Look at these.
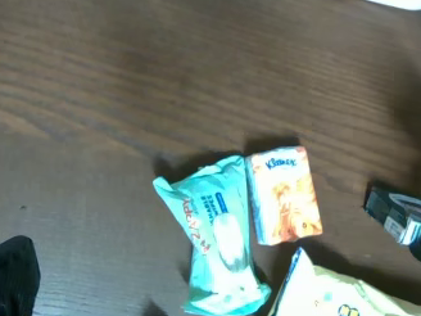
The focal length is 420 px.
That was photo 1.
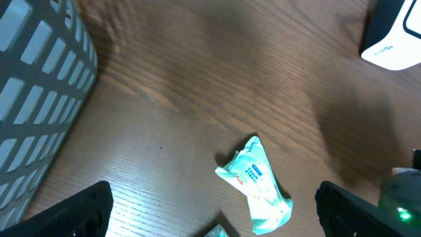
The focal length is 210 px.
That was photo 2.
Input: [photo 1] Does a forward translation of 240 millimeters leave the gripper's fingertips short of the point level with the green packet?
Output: No
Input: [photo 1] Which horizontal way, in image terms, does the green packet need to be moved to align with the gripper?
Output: Right
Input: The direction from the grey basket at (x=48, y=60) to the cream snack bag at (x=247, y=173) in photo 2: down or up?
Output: Down
